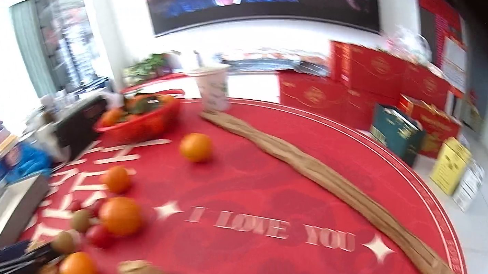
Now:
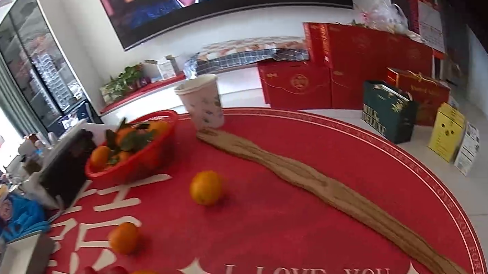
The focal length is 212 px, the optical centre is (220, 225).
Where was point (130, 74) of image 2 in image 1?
[155, 61]
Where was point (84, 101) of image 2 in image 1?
[105, 79]
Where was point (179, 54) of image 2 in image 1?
[205, 51]
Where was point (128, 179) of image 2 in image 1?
[132, 140]
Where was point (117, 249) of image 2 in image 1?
[107, 188]
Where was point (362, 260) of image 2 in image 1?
[326, 221]
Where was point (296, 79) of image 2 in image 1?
[311, 92]
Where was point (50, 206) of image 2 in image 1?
[56, 158]
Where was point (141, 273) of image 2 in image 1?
[121, 198]
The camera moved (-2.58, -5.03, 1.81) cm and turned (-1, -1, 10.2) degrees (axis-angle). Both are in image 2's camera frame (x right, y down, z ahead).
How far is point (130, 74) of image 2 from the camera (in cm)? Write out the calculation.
Match in image 1: (155, 61)
Lens distortion: too large to triangulate
Depth ≈ 135.9 cm
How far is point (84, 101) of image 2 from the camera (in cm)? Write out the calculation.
Match in image 1: (105, 79)
Lens distortion: too large to triangulate
Depth ≈ 143.6 cm
